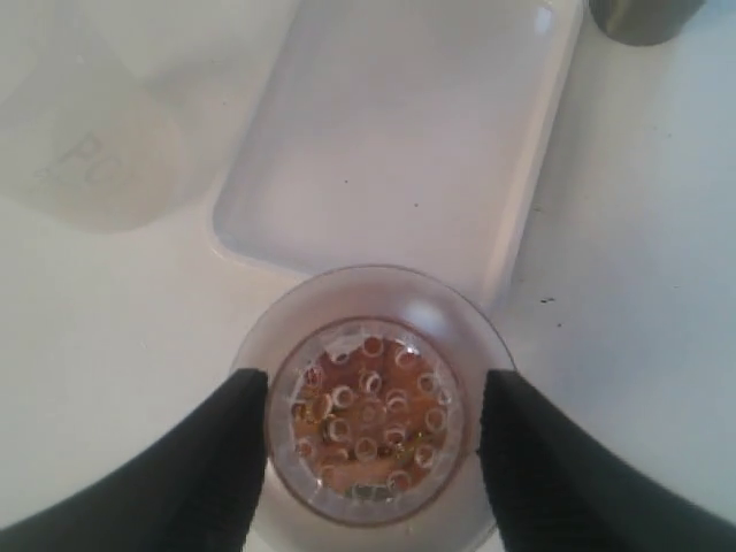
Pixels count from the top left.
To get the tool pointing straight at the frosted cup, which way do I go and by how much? 13.3 cm to the left and 1.9 cm up.
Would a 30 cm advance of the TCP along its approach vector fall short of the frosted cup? No.
